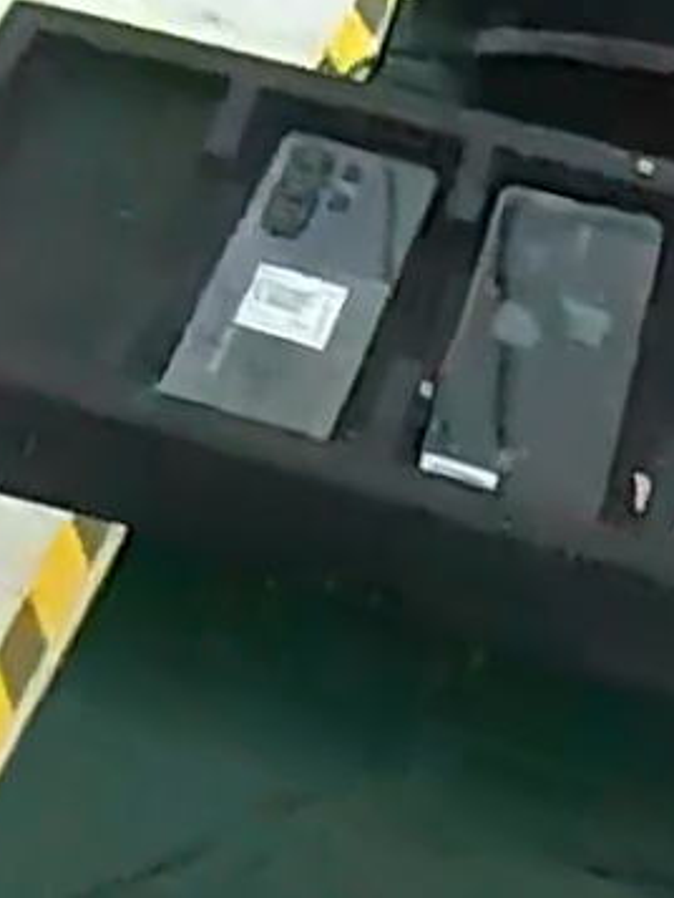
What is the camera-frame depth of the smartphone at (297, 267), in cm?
79.4
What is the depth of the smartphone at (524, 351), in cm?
77.8
